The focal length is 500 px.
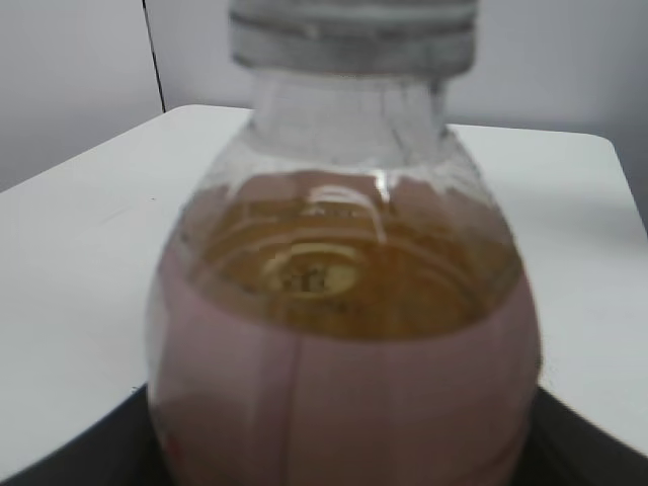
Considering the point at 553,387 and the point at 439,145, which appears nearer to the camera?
the point at 553,387

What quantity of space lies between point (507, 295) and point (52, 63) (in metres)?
0.555

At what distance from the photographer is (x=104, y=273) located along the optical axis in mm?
359

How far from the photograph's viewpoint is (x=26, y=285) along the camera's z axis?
35.0 centimetres

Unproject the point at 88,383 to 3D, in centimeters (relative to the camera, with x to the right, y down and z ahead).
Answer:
(-12.6, 8.4, 27.0)

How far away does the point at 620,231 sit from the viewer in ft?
1.290

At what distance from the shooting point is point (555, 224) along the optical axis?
40.5 centimetres

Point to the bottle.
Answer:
[344, 335]

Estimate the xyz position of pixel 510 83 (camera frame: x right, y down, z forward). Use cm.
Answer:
(22.4, -17.1, 60.1)

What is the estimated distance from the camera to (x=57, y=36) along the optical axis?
58.0cm

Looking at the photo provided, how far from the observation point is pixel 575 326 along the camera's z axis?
0.300m

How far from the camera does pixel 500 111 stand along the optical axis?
0.620m

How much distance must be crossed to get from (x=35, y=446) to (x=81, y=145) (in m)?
0.488

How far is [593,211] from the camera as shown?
42.4 centimetres

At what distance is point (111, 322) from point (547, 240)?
31.6 centimetres

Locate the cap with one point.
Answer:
(353, 34)

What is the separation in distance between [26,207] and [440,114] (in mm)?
475

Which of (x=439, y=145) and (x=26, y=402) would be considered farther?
(x=439, y=145)

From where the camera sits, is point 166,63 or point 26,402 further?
point 166,63
